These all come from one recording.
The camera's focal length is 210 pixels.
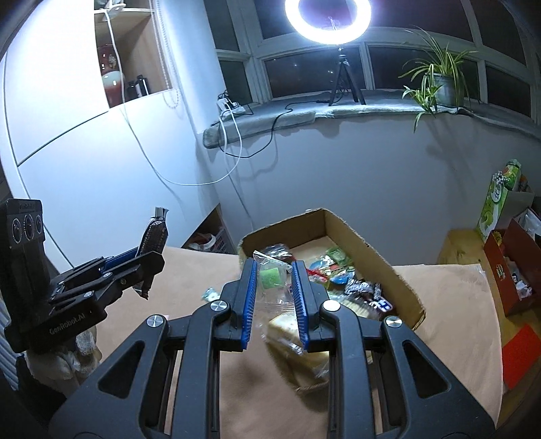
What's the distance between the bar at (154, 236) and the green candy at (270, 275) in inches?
3.9 inches
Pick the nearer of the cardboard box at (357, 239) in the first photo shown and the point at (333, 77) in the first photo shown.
the cardboard box at (357, 239) in the first photo shown
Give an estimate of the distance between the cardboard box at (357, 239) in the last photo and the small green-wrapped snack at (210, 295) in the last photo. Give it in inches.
10.1 inches
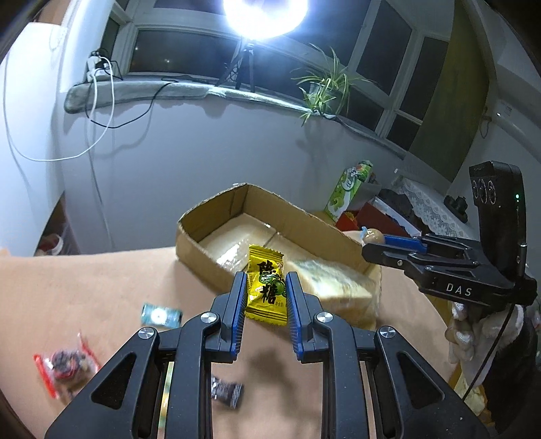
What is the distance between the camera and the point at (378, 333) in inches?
2.4 inches
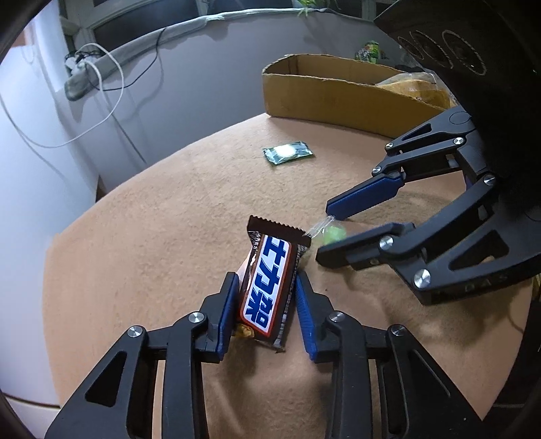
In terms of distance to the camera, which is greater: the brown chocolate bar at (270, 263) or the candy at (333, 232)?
the candy
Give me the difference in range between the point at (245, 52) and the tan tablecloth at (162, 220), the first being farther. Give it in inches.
12.2 inches
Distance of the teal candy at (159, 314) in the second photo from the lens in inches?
7.5 inches
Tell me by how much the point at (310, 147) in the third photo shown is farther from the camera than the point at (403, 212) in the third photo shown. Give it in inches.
2.1 inches
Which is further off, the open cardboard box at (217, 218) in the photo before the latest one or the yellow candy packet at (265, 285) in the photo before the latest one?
the open cardboard box
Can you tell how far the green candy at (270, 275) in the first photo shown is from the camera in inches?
4.5 inches
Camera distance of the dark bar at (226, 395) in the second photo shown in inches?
5.7 inches
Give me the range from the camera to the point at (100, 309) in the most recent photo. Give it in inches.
4.7 inches
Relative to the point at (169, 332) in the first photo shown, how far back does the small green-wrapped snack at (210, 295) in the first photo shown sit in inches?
10.3 inches
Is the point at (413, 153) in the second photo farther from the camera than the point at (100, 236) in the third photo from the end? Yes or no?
yes
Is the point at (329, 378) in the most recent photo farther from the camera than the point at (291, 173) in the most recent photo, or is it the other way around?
the point at (291, 173) in the most recent photo
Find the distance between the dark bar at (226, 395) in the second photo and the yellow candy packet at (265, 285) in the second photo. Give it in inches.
5.5 inches
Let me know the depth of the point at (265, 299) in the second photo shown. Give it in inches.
4.1 inches
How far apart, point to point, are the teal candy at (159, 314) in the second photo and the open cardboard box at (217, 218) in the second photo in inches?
6.7 inches
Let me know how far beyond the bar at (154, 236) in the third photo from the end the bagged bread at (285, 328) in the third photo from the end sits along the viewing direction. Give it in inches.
1.2 inches
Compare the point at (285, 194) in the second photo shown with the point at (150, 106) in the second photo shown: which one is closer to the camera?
the point at (150, 106) in the second photo shown
